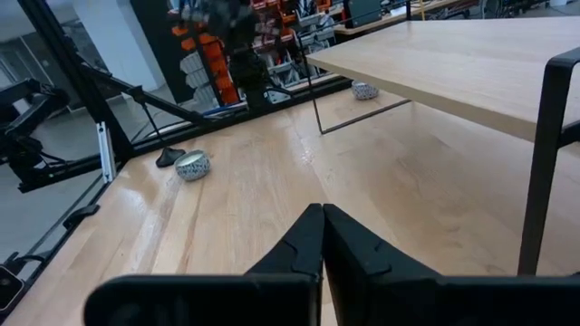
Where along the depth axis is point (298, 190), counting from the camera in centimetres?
42.3 centimeters
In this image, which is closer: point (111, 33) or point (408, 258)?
point (408, 258)
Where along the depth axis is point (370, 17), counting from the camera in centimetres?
224.3 centimeters
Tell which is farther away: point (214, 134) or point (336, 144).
point (214, 134)
